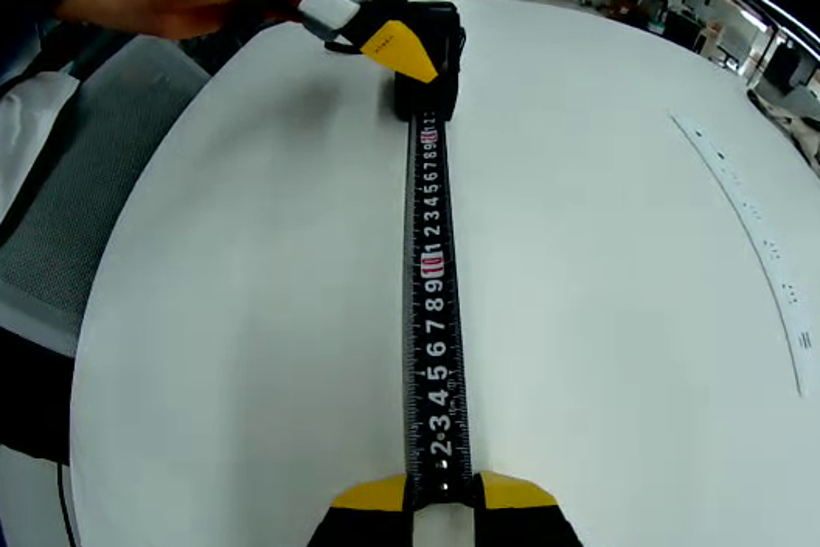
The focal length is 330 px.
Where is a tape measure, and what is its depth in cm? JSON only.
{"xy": [438, 456], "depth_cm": 11.2}
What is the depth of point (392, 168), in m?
0.19
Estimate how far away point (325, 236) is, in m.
0.17
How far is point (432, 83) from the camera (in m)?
0.18
